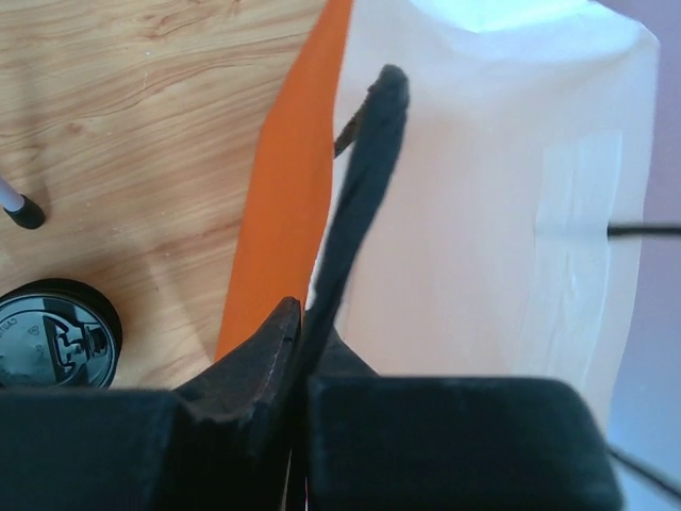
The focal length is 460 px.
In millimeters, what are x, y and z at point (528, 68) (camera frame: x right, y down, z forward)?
(147, -147, 362)

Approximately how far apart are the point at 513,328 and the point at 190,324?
0.275 m

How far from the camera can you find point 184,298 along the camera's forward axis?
37.6 cm

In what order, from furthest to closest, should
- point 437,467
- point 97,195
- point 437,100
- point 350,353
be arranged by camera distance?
point 437,100
point 97,195
point 350,353
point 437,467

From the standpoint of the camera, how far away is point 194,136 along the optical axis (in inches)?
14.67

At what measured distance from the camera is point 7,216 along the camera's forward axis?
0.334 meters

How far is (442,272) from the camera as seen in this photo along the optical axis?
1.314 ft

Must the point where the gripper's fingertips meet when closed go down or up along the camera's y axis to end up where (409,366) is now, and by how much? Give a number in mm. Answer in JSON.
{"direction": "down", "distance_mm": 78}

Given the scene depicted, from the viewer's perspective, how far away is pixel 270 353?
0.096m

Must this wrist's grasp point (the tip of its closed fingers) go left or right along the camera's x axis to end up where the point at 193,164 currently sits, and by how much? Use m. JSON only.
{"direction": "left", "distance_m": 0.110}

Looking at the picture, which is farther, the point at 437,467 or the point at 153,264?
the point at 153,264

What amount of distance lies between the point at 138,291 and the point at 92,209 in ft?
0.244

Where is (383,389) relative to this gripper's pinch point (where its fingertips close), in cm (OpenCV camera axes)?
(1.6, -0.7, -11.4)

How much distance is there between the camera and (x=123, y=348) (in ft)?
1.191

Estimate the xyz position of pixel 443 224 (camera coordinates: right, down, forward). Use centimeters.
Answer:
(8.8, -2.7, 40.0)

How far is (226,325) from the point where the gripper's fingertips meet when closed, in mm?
233

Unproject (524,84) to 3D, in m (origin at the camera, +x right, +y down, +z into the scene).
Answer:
(0.147, -0.137, 0.370)

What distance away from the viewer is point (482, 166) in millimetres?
394

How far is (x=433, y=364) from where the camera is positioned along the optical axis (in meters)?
0.395

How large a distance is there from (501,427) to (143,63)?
40.3cm

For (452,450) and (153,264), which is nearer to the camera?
(452,450)

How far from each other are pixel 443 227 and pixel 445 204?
19 millimetres

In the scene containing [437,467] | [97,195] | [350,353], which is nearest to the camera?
[437,467]

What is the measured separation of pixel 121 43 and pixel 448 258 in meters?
0.321

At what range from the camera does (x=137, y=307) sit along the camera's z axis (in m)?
0.365

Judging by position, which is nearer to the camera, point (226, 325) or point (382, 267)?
point (226, 325)

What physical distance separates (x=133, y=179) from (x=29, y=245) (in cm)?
9.3
